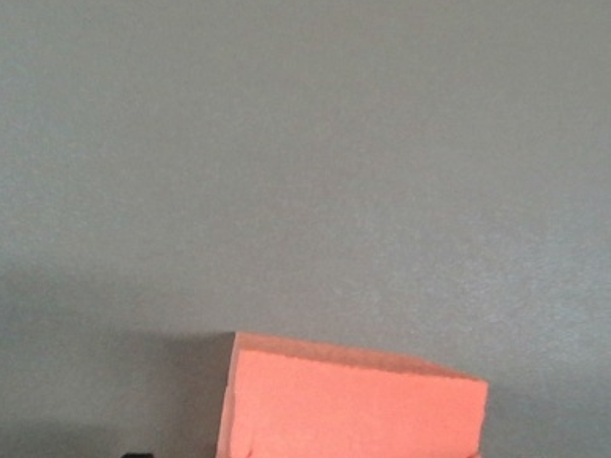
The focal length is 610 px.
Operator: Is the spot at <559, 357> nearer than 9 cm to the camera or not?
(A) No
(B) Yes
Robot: A
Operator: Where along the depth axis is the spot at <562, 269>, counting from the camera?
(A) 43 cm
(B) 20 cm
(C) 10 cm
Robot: B
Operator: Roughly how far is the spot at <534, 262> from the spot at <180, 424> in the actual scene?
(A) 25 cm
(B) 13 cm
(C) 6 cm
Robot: B
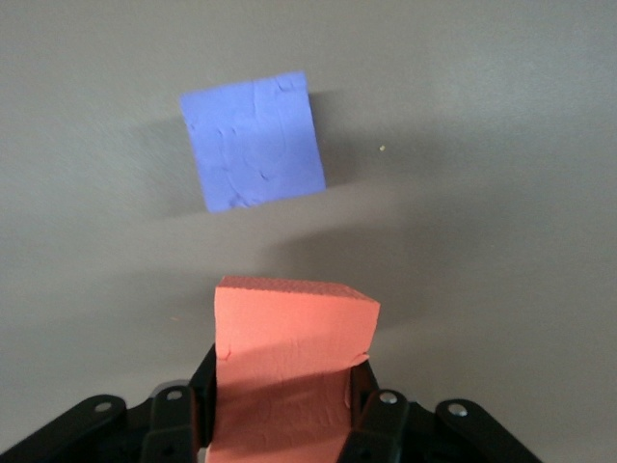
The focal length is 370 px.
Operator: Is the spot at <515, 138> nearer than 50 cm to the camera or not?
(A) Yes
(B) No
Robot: A
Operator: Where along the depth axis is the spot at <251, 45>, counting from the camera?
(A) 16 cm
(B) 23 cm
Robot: B
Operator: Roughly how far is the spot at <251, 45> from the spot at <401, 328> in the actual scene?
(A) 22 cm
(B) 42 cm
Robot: A
